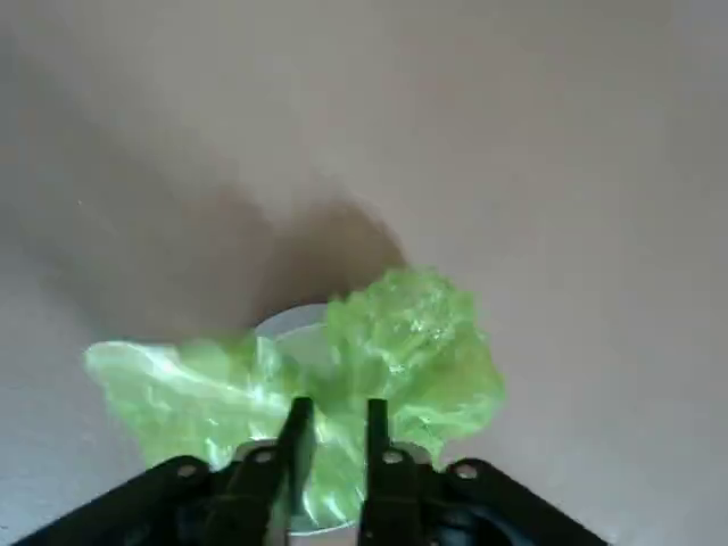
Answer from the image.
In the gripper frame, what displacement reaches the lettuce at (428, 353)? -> right 3.2 cm; up 2.1 cm; forward 1.5 cm
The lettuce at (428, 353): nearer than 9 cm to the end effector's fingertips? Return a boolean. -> true
